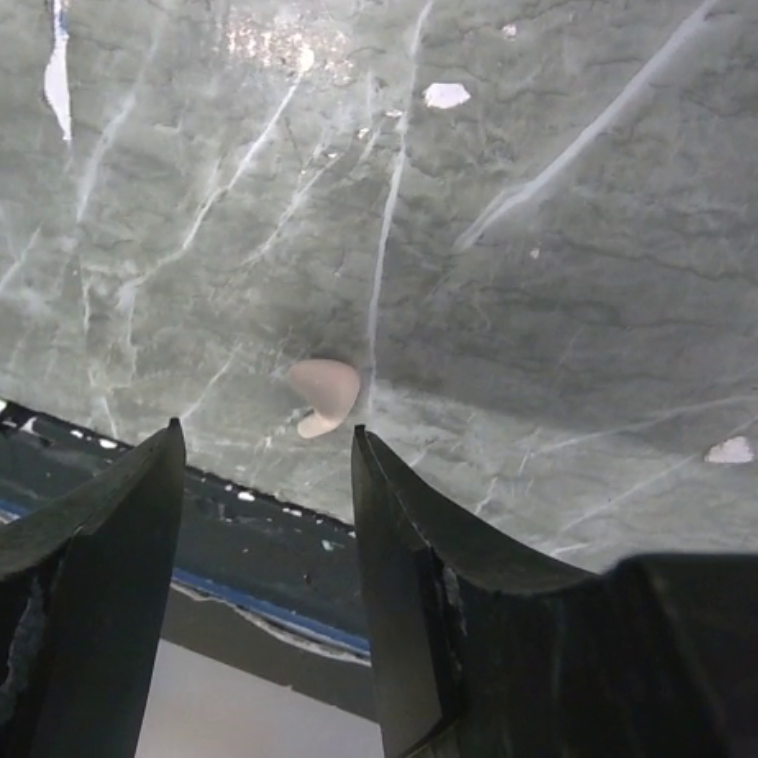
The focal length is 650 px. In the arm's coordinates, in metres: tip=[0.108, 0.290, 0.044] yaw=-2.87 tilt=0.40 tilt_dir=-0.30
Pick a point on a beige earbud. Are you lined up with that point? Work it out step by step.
Beige earbud: at (330, 384)
Where the gripper would land: (307, 365)
Error right in the image ≈ 0.007 m
Error up in the image ≈ -0.005 m
Image right, in the arm's axes = (cos(yaw), sin(yaw)) = (cos(-2.87), sin(-2.87)) = (-0.963, -0.268)
Image up, in the arm's axes = (-sin(yaw), cos(yaw)) = (0.268, -0.963)
Move = error right · image right + error up · image up = 0.007 · (-0.963, -0.268) + (-0.005) · (0.268, -0.963) = (-0.008, 0.003) m
Target = tip + move = (0.108, 0.290) + (-0.008, 0.003) = (0.100, 0.293) m
Length of the move = √((-0.008)² + 0.003²) = 0.009 m
Lined up (within 0.02 m)? 0.009 < 0.02, so yes
